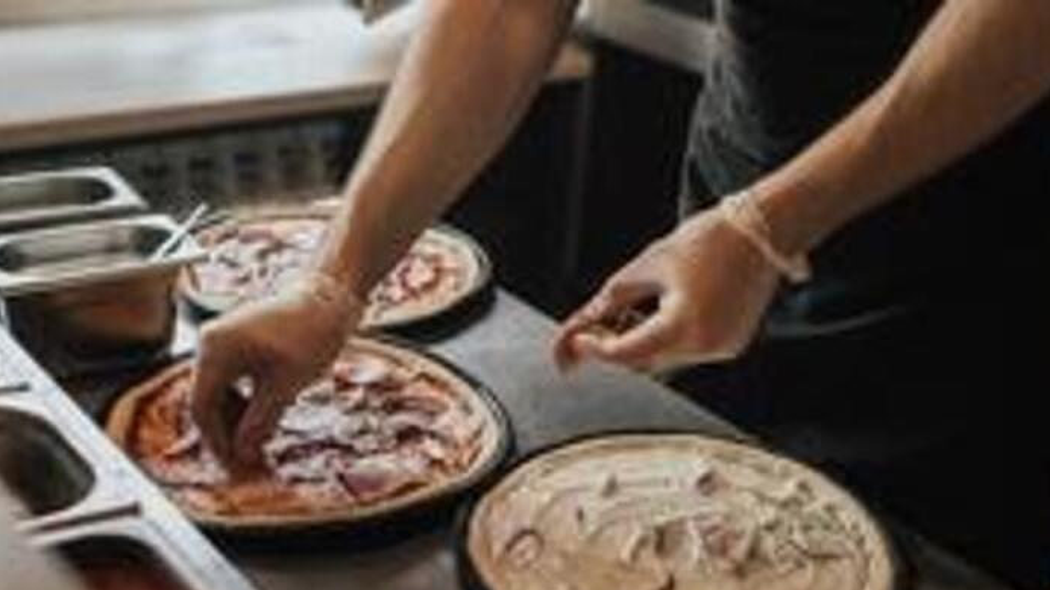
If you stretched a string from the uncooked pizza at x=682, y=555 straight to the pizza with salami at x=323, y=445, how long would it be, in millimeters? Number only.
318

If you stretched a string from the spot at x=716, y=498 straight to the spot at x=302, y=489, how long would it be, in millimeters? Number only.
317

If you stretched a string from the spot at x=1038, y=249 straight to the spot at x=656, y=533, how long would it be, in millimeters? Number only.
473

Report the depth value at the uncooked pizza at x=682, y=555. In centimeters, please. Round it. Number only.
181

